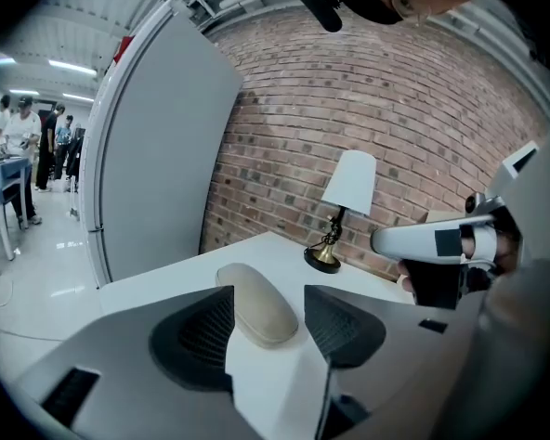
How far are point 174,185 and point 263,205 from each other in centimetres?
40.9

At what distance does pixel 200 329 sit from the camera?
0.196ft

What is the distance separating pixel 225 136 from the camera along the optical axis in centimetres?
71.5

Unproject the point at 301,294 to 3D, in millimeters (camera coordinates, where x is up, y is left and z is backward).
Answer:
(-169, -59, -293)

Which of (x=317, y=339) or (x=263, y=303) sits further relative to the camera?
(x=263, y=303)

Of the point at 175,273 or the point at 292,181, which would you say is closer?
the point at 175,273

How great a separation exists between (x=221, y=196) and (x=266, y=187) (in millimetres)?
282

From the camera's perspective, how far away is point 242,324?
0.537 ft

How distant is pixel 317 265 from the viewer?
42.1cm

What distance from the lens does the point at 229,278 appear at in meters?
0.213

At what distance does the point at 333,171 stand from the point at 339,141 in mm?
130

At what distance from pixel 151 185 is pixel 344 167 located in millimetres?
677

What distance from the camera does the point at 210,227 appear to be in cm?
81.8

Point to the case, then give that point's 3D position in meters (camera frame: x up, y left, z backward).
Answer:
(257, 304), at (-0.118, 0.024, -0.181)

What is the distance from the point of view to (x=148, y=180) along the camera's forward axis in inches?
16.14

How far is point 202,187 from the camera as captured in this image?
66.7 cm

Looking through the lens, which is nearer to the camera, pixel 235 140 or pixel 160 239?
pixel 160 239

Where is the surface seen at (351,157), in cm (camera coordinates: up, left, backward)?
(18.4, -22.5, -36.2)
